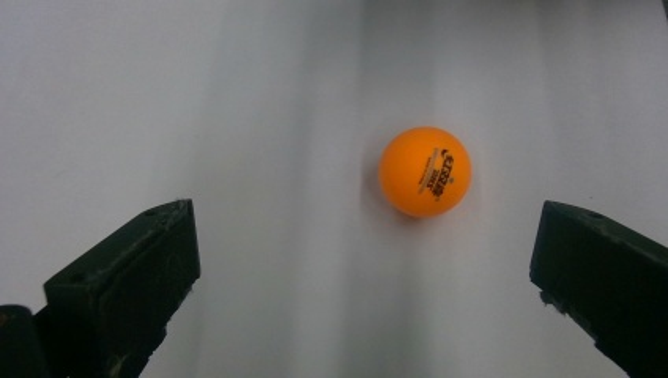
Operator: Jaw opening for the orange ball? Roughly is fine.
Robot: About 4 cm
